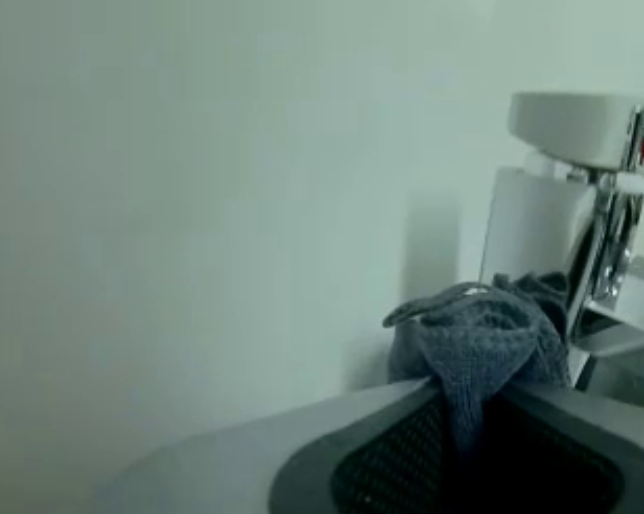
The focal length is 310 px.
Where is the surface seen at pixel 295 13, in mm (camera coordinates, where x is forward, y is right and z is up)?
(88, -14, 74)

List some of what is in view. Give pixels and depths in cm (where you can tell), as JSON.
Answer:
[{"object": "faucet", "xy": [599, 136]}, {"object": "cloth", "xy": [473, 341], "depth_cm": 8.7}]

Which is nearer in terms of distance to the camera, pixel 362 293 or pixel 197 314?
pixel 197 314

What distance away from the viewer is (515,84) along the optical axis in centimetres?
13.7

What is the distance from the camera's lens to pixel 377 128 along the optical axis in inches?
4.48

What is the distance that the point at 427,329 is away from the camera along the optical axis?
0.095 metres

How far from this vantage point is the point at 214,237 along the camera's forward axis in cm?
10.3

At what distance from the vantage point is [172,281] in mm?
101

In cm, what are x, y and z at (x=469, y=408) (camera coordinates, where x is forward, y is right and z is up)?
(8.8, 4.2, -4.9)

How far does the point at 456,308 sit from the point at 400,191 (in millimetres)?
56

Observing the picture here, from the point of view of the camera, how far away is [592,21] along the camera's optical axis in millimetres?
151

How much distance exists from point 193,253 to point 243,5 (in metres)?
0.073

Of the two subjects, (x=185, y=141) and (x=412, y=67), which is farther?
(x=412, y=67)

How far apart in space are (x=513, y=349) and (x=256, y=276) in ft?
0.284

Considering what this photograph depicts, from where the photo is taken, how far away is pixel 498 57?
0.413ft

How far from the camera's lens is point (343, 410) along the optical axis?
0.280ft

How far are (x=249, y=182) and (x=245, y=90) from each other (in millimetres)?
27

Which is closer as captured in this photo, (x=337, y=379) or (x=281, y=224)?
(x=281, y=224)
